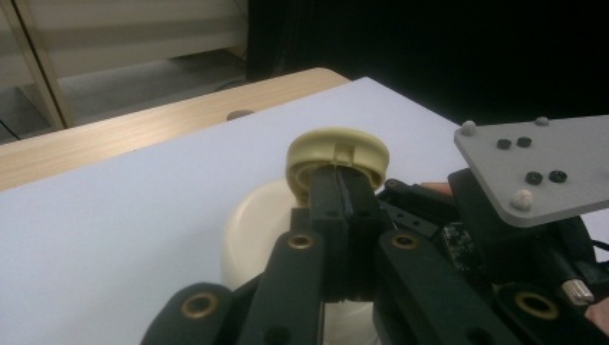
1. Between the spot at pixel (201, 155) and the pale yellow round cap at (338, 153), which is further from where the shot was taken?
The spot at pixel (201, 155)
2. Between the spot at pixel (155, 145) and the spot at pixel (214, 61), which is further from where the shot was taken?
The spot at pixel (214, 61)
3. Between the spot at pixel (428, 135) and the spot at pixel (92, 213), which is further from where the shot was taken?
The spot at pixel (428, 135)
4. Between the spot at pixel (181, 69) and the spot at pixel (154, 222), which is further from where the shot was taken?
The spot at pixel (181, 69)
